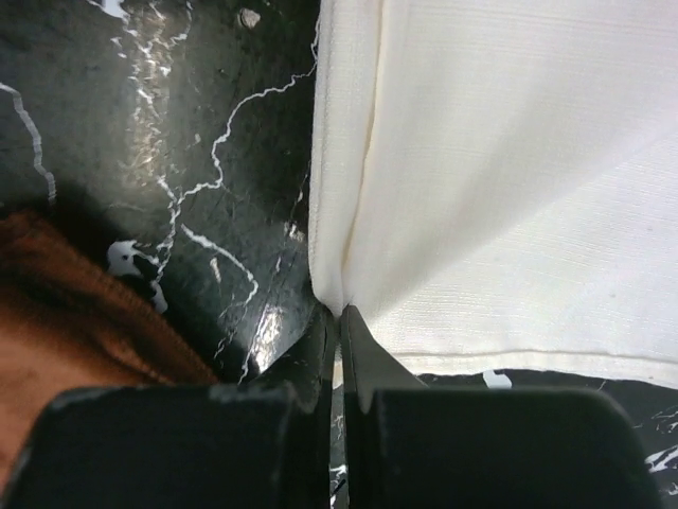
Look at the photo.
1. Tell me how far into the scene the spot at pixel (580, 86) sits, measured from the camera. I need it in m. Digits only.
0.127
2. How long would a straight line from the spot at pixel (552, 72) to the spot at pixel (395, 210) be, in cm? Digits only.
6.4
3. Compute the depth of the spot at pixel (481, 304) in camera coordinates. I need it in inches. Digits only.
6.8
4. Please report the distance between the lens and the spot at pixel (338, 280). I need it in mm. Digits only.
147
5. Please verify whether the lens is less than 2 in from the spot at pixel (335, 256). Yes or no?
No.
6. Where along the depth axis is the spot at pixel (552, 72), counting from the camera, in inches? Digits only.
4.9
